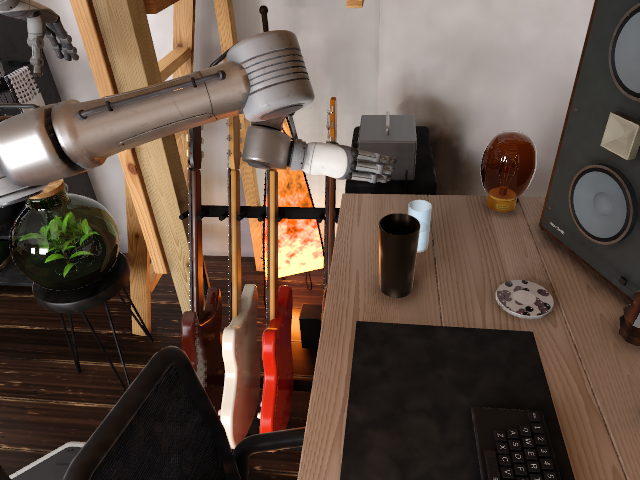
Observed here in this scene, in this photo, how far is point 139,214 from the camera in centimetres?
153.6

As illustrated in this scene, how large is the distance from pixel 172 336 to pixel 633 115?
1780 mm

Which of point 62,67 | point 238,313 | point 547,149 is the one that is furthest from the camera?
point 62,67

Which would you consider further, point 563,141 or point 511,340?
point 563,141

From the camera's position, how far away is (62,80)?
205.3cm

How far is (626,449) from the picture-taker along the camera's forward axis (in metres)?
0.740

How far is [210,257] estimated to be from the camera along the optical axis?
2500 mm

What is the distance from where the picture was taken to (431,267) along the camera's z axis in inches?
43.42

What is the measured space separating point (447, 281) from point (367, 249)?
7.98 inches

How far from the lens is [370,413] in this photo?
807 millimetres

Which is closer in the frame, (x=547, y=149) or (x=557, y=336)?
(x=557, y=336)

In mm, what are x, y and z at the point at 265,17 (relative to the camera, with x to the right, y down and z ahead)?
(-165, -672, 1510)

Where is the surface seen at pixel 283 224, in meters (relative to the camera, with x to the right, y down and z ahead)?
(-0.139, -0.059, 1.903)

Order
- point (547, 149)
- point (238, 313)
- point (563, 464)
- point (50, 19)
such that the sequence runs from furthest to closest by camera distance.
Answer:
point (547, 149) → point (238, 313) → point (50, 19) → point (563, 464)

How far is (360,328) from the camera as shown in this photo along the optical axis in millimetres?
960

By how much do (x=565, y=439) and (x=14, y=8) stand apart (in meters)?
1.227

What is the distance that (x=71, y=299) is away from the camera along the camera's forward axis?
1552 mm

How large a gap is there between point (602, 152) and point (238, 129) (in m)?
0.938

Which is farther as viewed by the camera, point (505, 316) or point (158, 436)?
point (505, 316)

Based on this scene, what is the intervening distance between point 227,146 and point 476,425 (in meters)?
1.665

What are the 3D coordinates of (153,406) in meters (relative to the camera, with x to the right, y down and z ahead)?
(-0.245, 0.245, 0.735)

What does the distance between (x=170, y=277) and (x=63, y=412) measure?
30.20 inches

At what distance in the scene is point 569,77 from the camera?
149.9 cm
